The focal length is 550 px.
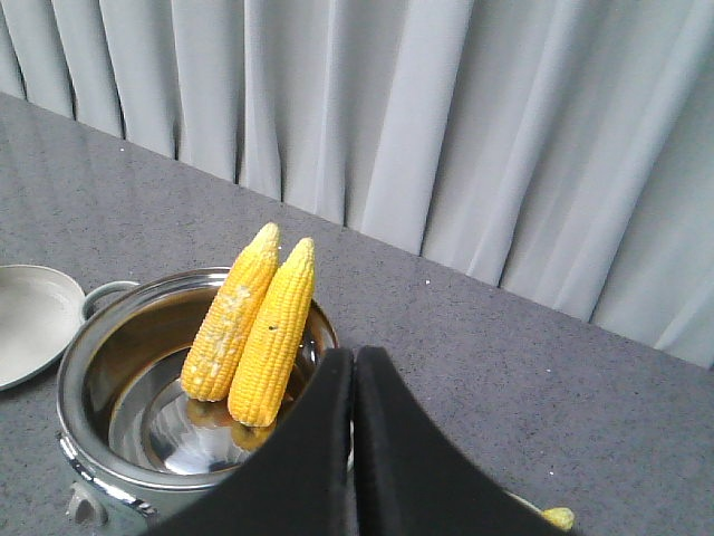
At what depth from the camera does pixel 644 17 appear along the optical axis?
54.3 cm

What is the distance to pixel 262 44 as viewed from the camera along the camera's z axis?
0.747 m

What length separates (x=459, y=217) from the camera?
0.784 metres

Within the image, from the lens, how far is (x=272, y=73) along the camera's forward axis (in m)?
0.783

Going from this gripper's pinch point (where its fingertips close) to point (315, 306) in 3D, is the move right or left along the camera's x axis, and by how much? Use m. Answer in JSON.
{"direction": "left", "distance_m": 0.039}

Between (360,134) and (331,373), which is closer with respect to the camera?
(331,373)

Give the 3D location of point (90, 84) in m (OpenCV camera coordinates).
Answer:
(-0.460, -0.289, 0.963)

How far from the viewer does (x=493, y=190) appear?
729mm

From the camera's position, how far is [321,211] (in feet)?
2.864

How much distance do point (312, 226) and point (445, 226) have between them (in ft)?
0.687

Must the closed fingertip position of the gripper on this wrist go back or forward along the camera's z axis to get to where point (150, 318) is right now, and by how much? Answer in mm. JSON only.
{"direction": "forward", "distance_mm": 425}

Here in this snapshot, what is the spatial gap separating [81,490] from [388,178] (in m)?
0.526

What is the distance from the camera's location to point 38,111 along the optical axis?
1.067 m

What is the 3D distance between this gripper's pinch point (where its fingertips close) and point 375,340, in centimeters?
57.9

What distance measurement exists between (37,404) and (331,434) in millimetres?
617

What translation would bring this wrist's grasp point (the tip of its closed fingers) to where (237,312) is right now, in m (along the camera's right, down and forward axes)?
(-0.112, 0.029, 0.401)

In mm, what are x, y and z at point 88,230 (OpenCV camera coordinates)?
(-389, -28, 808)

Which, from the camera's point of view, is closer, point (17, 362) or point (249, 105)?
point (17, 362)

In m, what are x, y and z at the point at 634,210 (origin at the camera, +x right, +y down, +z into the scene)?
(0.329, -0.046, 0.646)

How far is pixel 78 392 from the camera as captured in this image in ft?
1.488

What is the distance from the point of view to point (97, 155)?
3.166 ft

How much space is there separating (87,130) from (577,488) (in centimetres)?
98.0

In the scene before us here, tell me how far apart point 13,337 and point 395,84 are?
548mm

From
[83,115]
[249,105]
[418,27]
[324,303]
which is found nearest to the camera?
[418,27]

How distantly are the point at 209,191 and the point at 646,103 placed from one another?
0.644m

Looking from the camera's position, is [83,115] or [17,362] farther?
[83,115]

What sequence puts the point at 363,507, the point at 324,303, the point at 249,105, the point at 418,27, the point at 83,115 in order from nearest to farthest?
1. the point at 363,507
2. the point at 418,27
3. the point at 324,303
4. the point at 249,105
5. the point at 83,115
